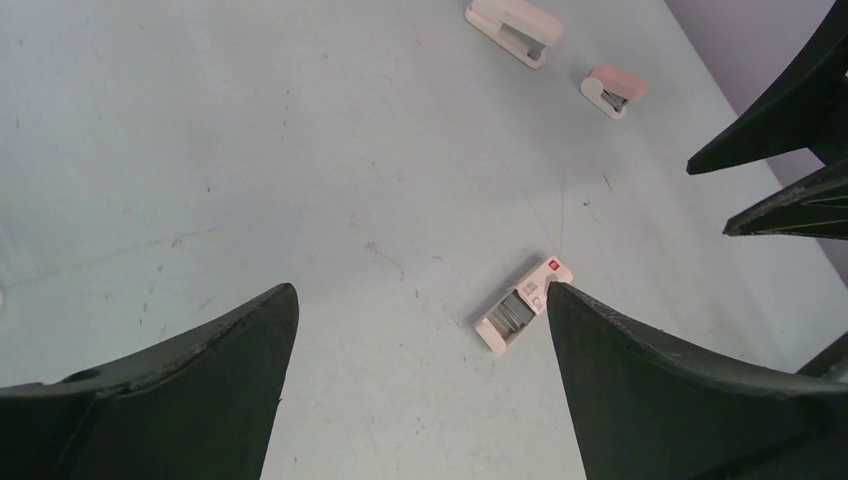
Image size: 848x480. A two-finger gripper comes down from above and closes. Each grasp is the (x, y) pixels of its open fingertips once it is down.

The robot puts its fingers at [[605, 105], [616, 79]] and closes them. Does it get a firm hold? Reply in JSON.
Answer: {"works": true}

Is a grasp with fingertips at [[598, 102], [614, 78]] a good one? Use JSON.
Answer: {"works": true}

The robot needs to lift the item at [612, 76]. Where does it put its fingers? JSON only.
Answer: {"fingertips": [[584, 67], [634, 107]]}

